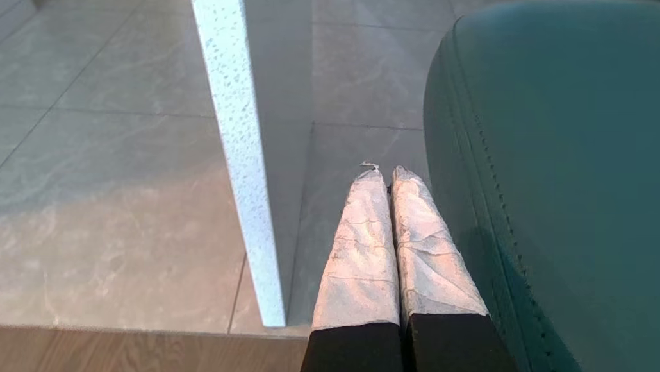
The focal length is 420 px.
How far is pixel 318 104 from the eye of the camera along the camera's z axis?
1189mm

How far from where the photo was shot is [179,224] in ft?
2.908

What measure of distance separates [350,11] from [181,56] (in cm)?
65.4

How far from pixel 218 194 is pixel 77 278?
314 millimetres

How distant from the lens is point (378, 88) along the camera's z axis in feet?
4.131

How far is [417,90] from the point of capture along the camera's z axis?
1253 millimetres

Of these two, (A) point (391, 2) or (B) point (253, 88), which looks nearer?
(B) point (253, 88)

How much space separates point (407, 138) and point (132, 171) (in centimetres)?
68.0

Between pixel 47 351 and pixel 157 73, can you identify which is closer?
pixel 47 351

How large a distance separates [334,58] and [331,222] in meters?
0.686

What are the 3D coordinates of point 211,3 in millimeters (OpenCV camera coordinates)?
(-89, -137, 323)

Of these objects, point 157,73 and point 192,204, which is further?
point 157,73

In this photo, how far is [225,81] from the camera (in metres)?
0.372

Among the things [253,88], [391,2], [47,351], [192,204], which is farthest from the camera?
[391,2]

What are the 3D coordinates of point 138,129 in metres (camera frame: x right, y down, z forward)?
(-0.491, -0.145, 1.101)

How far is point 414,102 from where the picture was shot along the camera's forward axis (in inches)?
47.84

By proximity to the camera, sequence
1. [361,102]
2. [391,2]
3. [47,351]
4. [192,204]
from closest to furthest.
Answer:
[47,351], [192,204], [361,102], [391,2]

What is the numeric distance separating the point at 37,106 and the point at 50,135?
14.8cm

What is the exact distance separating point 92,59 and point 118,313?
0.915 meters

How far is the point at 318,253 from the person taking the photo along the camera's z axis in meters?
0.837

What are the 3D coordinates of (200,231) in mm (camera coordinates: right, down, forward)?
(-267, 94, 874)

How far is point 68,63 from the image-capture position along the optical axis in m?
1.308

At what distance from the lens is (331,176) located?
3.258ft
